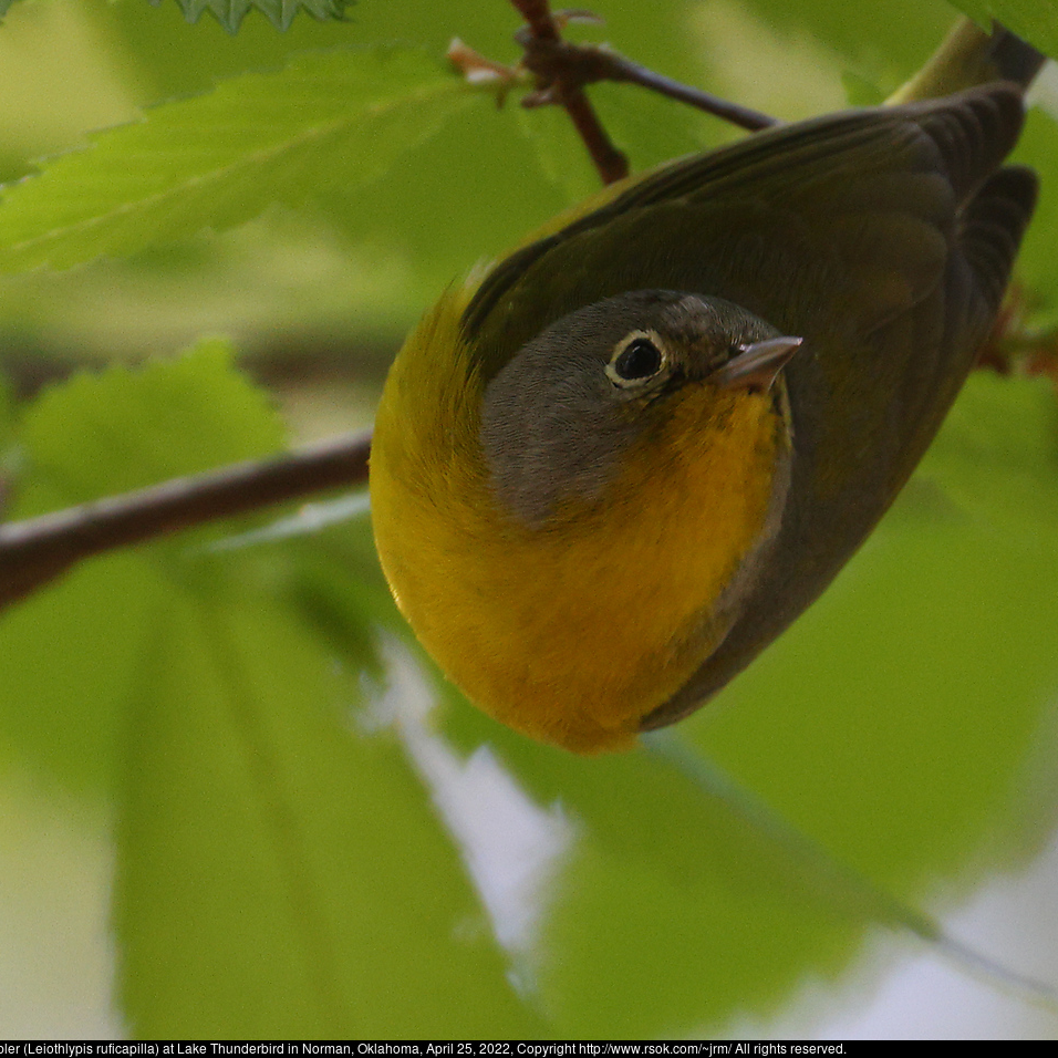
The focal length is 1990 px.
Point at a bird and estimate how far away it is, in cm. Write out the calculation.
Pixel: (691, 407)
Edge pixels: (431, 652), (1020, 92)
Span in pixels = sqrt((1020 - 431)**2 + (652 - 92)**2) = 813 px
Real span ~ 8.0 cm
Distance from the camera = focal length * real span / span in pixels = 1990 * 8.0 / 813 = 19.6 cm
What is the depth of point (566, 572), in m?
0.19
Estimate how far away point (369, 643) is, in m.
0.27
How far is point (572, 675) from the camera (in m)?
0.19
